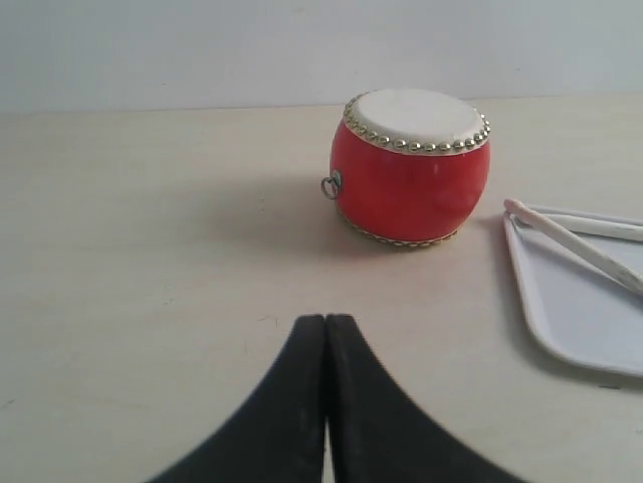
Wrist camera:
Give me the width of the drum located at (405, 180), please.
Answer: 13 centimeters
Of the tray located at (581, 316) and the whitish drumstick located at (550, 228), which sits deeper in the scene?
Answer: the whitish drumstick
What's the spatial distance between the whitish drumstick located at (550, 228) and the tray located at (581, 316)?
Answer: 9 centimeters
